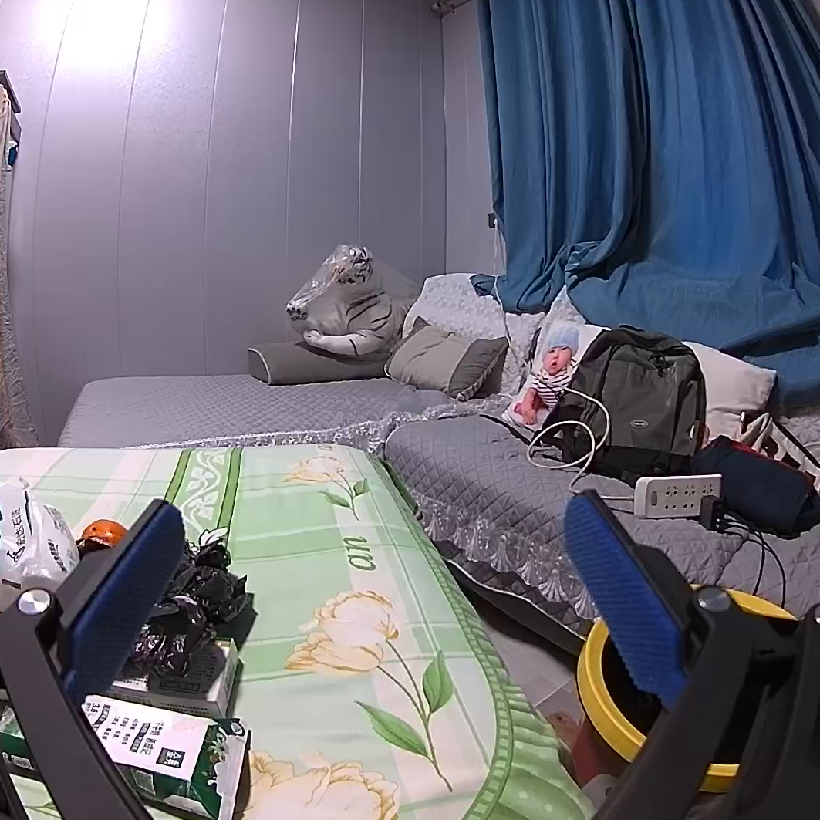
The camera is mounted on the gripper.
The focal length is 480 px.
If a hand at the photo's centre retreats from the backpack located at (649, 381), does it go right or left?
Left
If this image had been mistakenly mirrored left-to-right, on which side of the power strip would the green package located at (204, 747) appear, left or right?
Right
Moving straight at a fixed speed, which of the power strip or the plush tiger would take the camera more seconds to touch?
The plush tiger
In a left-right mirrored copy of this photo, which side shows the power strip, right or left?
Left
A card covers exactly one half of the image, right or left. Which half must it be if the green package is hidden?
Left
